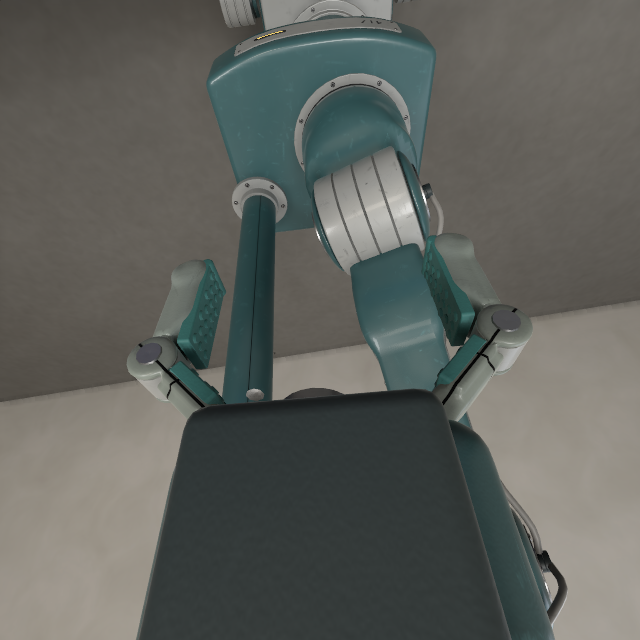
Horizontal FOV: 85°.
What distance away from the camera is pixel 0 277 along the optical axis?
69.53 inches

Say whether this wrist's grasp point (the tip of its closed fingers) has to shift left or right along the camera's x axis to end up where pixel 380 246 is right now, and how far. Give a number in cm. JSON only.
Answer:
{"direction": "right", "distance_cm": 6.3}

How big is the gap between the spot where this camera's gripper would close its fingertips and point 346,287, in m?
1.900

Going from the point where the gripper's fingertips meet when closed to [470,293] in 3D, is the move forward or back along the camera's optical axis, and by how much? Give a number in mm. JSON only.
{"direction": "back", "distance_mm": 26}

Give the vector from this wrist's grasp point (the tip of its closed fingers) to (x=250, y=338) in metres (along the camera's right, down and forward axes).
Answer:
(-0.076, 0.040, 0.257)

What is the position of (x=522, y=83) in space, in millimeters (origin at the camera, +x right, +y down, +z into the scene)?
(710, -829, 1207)

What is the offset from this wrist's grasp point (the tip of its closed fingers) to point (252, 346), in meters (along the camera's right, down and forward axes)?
(-0.072, 0.048, 0.251)

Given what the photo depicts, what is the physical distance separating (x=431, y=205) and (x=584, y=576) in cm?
183.9

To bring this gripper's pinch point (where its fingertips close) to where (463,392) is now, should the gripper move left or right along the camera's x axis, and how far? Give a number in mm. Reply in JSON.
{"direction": "right", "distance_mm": 32}

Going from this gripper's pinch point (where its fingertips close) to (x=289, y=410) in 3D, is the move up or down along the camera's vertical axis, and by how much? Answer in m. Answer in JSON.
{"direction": "down", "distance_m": 0.030}

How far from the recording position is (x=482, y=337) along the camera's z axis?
87 mm

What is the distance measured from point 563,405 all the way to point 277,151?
7.370 ft

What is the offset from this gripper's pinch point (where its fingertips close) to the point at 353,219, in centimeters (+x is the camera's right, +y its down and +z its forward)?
(3.3, -8.1, 22.5)

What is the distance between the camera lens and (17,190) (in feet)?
4.588

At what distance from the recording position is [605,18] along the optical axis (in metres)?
1.076

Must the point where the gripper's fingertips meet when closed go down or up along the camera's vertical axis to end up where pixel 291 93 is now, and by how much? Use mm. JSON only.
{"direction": "up", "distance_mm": 272}

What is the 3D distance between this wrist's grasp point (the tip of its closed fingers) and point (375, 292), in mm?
236

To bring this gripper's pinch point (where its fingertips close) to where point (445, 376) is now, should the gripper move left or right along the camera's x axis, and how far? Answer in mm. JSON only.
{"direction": "right", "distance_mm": 29}

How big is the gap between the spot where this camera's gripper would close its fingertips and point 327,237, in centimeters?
24.6

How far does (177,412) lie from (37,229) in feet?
4.730
